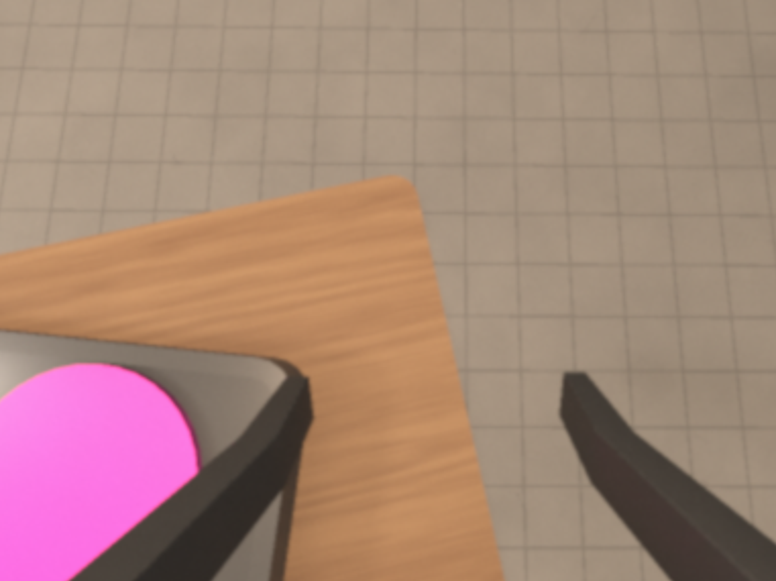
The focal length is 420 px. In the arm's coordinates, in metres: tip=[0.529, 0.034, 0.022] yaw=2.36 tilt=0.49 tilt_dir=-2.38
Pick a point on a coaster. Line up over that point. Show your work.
Coaster: at (66, 476)
Spot straight below the gripper: (434, 382)
Gap right in the picture ≈ -0.134 m
Gap up in the picture ≈ -0.031 m
Picture right, in the arm's axes = (cos(yaw), sin(yaw)) = (cos(2.36), sin(2.36)) = (-0.710, 0.704)
Picture up, in the arm's axes = (-sin(yaw), cos(yaw)) = (-0.704, -0.710)
Move = gap right × picture right + gap up × picture up = -0.134 × (-0.710, 0.704) + (-0.031) × (-0.704, -0.710) = (0.117, -0.072) m
Target = tip + move = (0.529, 0.034) + (0.117, -0.072) = (0.646, -0.038) m
Distance to move = √(0.117² + (-0.072)²) = 0.137 m
Lined up before moving (within 0.02 m)? 0.137 ≥ 0.02, so no
